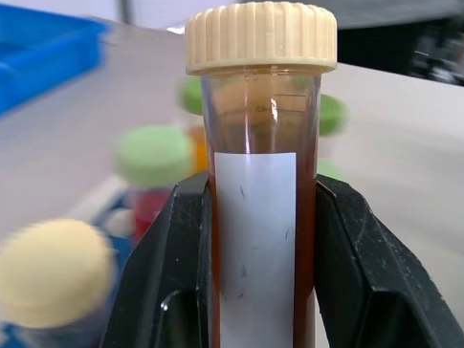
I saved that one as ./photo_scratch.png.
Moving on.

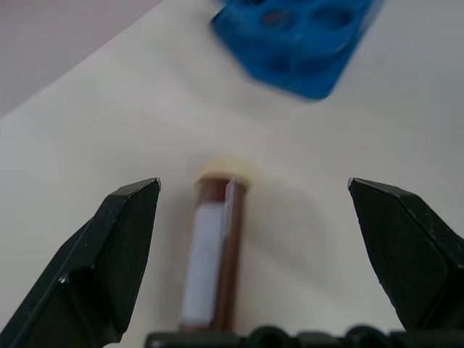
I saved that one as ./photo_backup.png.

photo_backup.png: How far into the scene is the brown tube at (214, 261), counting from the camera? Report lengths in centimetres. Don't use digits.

fourteen centimetres

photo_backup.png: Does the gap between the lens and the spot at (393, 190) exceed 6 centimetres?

yes

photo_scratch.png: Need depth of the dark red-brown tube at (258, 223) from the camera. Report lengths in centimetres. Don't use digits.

eight centimetres

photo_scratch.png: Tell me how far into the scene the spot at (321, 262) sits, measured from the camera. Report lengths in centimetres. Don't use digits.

eight centimetres

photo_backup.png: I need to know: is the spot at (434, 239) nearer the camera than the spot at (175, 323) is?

yes

